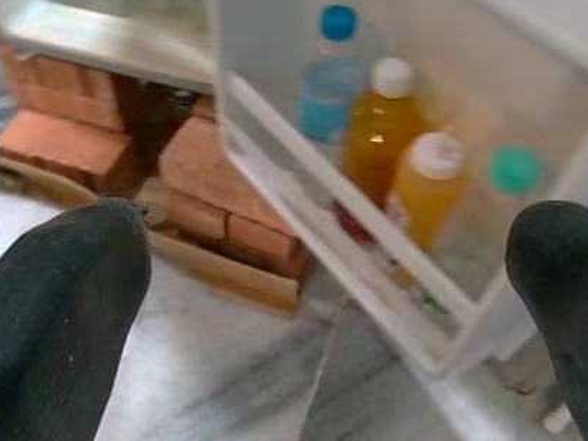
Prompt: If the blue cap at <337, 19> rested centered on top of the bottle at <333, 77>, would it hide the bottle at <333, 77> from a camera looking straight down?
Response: No.

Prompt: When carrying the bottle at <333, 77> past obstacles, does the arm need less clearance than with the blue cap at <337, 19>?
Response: No.

